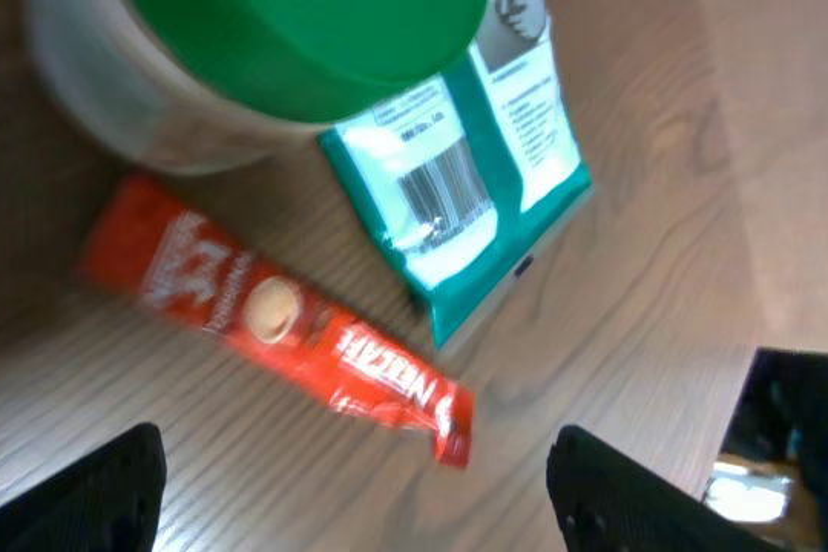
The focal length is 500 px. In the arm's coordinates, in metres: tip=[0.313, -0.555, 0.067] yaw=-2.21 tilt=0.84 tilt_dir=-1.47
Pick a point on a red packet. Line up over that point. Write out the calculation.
Red packet: pixel (163, 255)
Going straight down, the gripper lands at: (207, 402)
Error right in the picture ≈ -0.017 m
Error up in the picture ≈ 0.041 m
Picture right, in the arm's axes = (cos(yaw), sin(yaw)) = (cos(-2.21), sin(-2.21)) = (-0.597, -0.803)
Picture up, in the arm's axes = (-sin(yaw), cos(yaw)) = (0.803, -0.597)
Move = error right * picture right + error up * picture up = -0.017 * (-0.597, -0.803) + 0.041 * (0.803, -0.597) = (0.043, -0.011) m
Target = tip + move = (0.313, -0.555) + (0.043, -0.011) = (0.356, -0.566) m
Length of the move = sqrt(0.043^2 + (-0.011)^2) = 0.044 m
Already lined up (within 0.02 m)? 0.044 >= 0.02, so no
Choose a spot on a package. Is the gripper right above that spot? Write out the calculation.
Package: pixel (457, 158)
Going straight down, the gripper lands at: (207, 402)
Error right in the picture ≈ 0.090 m
Error up in the picture ≈ 0.087 m
Picture right, in the arm's axes = (cos(yaw), sin(yaw)) = (cos(-2.21), sin(-2.21)) = (-0.597, -0.803)
Picture up, in the arm's axes = (-sin(yaw), cos(yaw)) = (0.803, -0.597)
Move = error right * picture right + error up * picture up = 0.090 * (-0.597, -0.803) + 0.087 * (0.803, -0.597) = (0.016, -0.124) m
Target = tip + move = (0.313, -0.555) + (0.016, -0.124) = (0.329, -0.679) m
Length of the move = sqrt(0.016^2 + (-0.124)^2) = 0.125 m
Lined up (within 0.02 m)? 0.125 >= 0.02, so no
